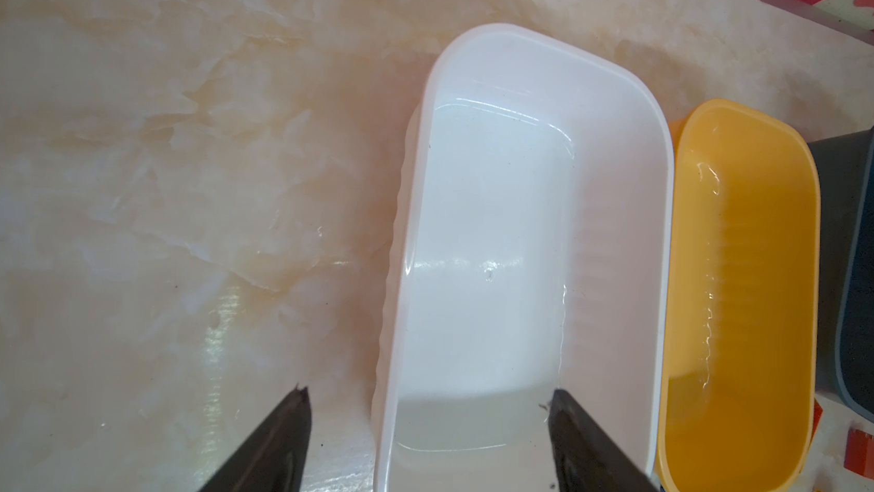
The white container at (524, 301) lies roughly 163 millimeters from the fingertips.
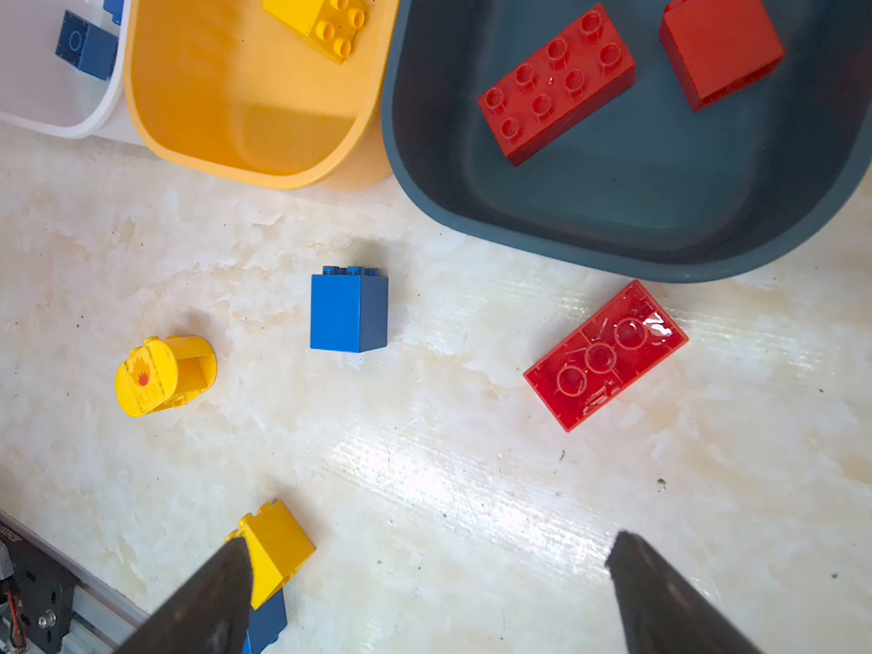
The blue brick at (350, 290) lies roughly 154 millimeters from the fingertips.
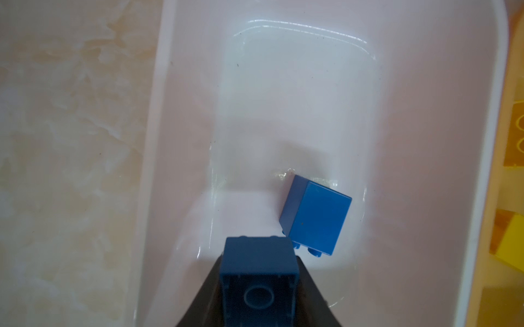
The blue lego at (315, 209) lies roughly 49 millimeters from the fingertips.
